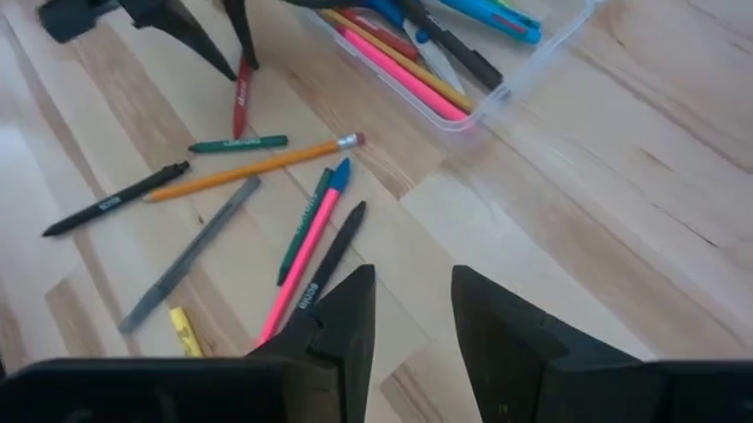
> how much do we translate the arm in the plane perpendicular to the gripper's axis to target the yellow pencil seen at column 184, row 330
(Unit: centimetres) Positive means right and down.
-14.6, +11.3
> how much do we translate the arm in the plane perpendicular to the gripper's axis to target the pink pen seen at column 445, row 109
(Unit: centimetres) Count right and down as positive.
+3.5, -3.1
> how much do we translate the arm in the plane perpendicular to the gripper's axis to target the grey pen seen at column 162, row 287
(Unit: centimetres) Use signs: + is right and down.
-17.2, +9.5
> How far forward is the green Marker seen at column 322, row 186, measured from the fingertips along where the gripper points (centimetres)?
16.6
